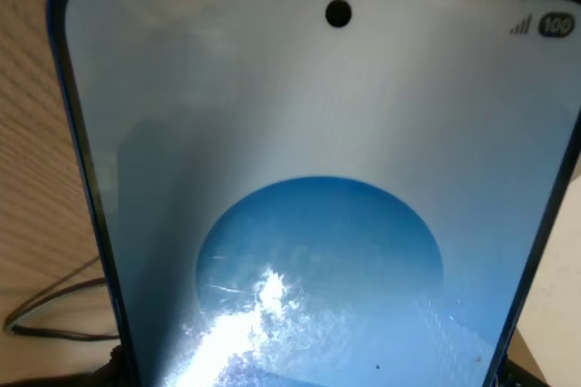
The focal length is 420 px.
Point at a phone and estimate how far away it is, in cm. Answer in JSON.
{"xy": [329, 139], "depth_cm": 6.6}
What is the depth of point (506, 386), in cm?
8.2
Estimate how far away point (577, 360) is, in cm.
82.4
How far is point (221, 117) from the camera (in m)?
0.07
